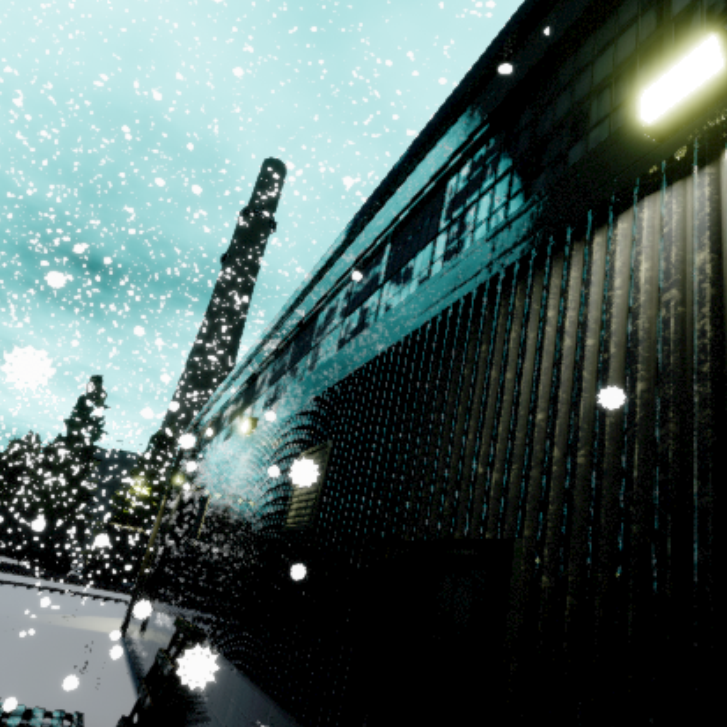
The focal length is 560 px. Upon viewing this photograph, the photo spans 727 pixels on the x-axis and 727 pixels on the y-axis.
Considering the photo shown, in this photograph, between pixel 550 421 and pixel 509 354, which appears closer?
pixel 550 421

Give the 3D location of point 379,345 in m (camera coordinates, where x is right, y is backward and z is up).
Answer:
(0.16, -5.97, 0.17)

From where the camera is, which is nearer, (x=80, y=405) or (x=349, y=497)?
(x=349, y=497)

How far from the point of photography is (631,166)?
3.29m

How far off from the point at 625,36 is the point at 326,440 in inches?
179

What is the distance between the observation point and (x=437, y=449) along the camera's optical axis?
411 cm

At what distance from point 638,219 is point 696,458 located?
4.63ft

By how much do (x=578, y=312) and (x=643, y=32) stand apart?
83.1 inches

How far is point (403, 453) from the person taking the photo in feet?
15.0

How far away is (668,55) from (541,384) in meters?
2.17

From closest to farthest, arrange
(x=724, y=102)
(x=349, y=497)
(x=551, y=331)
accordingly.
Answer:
(x=724, y=102) < (x=551, y=331) < (x=349, y=497)

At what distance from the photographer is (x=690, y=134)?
2959 millimetres

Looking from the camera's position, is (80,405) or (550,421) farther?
(80,405)

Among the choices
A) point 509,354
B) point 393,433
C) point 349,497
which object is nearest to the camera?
point 509,354

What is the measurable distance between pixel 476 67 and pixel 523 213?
2.41m

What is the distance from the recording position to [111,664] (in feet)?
46.9

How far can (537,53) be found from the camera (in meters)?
4.95

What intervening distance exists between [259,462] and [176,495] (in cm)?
1123

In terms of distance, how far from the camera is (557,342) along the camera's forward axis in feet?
10.9

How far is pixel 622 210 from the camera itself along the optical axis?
3.22 metres

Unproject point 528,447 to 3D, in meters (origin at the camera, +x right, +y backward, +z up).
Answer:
(0.94, -3.19, -0.49)

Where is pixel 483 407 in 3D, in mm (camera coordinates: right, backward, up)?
(795, -3767, -304)

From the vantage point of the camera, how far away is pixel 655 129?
308 cm
